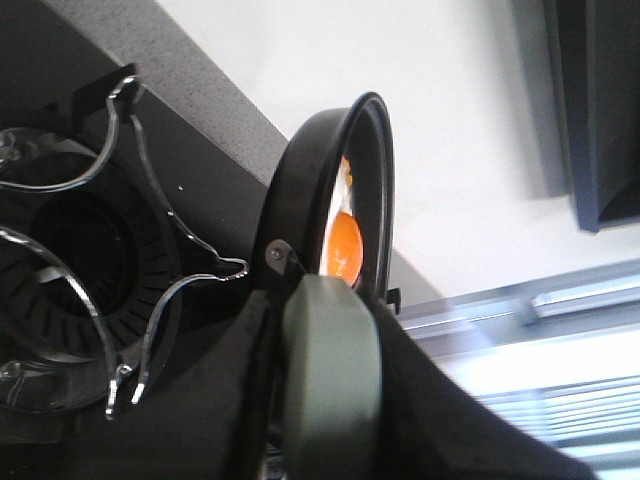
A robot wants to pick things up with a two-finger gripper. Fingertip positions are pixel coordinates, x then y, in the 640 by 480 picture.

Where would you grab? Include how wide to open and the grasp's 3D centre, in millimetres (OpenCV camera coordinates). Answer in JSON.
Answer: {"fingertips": [[66, 123], [112, 161]], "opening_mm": 31, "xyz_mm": [-127, -41, 273]}

